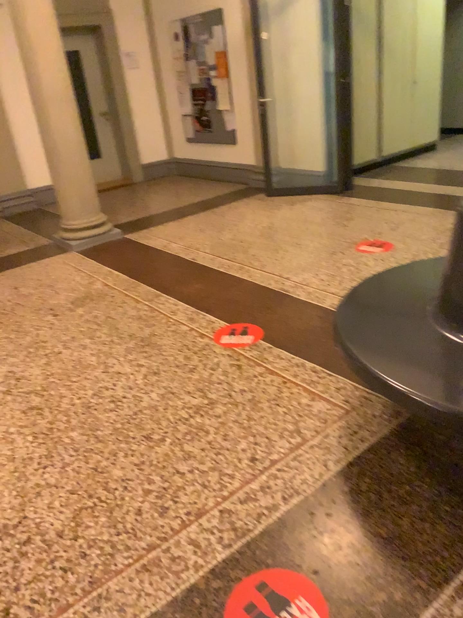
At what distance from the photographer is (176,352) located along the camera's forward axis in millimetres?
2920

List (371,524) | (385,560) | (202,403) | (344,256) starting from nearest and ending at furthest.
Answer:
(385,560)
(371,524)
(202,403)
(344,256)

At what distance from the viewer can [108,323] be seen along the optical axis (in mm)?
3371

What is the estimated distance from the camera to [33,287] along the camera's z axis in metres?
4.16

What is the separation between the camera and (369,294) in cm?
228

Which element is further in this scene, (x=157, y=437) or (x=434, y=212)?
(x=434, y=212)

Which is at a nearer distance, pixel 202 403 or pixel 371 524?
pixel 371 524

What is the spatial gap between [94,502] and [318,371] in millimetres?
1216

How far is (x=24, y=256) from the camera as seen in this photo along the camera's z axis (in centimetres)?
495

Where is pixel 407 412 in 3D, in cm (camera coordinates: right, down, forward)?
(72, 45, 209)

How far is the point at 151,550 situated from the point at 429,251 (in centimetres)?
310

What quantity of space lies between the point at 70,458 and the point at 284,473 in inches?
35.6

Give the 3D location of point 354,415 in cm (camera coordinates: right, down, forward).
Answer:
(54, 49, 221)

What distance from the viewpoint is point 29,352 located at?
10.2 feet

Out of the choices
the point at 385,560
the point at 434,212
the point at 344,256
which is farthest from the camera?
the point at 434,212

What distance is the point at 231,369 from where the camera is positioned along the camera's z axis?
106 inches

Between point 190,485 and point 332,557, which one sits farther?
point 190,485

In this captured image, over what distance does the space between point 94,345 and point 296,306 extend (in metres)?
1.28

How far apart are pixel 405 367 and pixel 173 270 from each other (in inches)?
106

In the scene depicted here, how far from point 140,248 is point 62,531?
328cm

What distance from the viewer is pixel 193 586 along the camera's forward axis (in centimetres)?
155

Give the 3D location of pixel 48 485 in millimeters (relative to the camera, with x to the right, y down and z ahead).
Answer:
(-721, 723, 2029)

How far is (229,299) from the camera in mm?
3496
